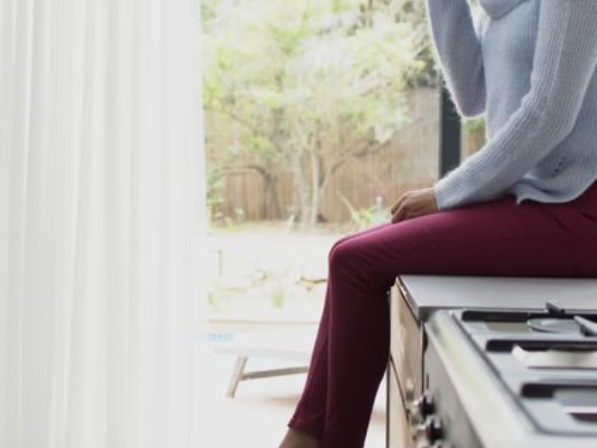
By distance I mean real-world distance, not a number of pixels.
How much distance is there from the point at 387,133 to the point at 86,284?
11.6 ft

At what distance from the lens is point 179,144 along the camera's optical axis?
302cm

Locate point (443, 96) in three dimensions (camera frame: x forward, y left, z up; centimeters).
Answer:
(319, -41, 36)

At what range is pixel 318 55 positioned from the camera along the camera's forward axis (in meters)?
6.69

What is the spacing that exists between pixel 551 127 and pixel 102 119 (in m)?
1.66

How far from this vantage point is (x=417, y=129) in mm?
5736

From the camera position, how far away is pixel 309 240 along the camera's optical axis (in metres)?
6.28

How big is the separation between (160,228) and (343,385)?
4.87 feet

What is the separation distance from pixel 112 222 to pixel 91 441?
1.95 feet

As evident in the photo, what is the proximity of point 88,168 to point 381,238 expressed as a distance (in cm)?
154

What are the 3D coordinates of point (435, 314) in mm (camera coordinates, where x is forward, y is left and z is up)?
(1160, -137, -90)

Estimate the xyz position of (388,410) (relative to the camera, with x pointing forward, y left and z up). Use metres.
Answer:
(1.69, -0.13, -0.27)

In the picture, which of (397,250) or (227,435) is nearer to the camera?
(397,250)

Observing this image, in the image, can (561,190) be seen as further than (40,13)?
No

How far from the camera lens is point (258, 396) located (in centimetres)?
447

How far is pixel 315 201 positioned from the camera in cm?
627

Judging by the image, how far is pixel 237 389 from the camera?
14.9 feet

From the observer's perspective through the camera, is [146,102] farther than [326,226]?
No

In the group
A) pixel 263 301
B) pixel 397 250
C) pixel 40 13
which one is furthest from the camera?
pixel 263 301

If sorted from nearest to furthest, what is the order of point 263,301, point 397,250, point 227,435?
point 397,250 → point 227,435 → point 263,301

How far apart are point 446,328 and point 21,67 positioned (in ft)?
7.17

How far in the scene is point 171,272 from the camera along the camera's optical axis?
9.93 feet

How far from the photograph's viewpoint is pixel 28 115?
301cm
